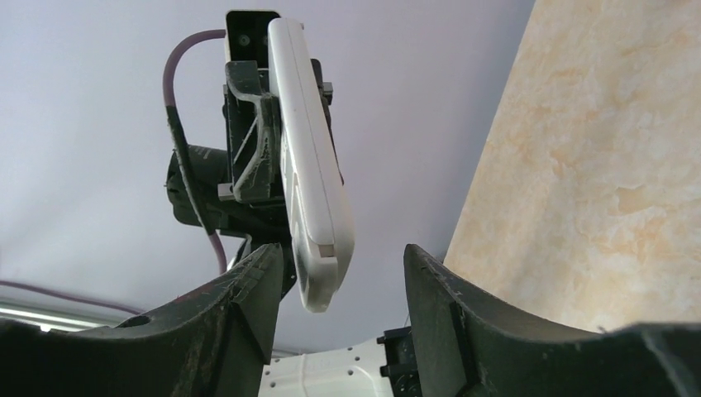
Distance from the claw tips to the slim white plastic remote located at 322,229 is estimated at 36 millimeters.
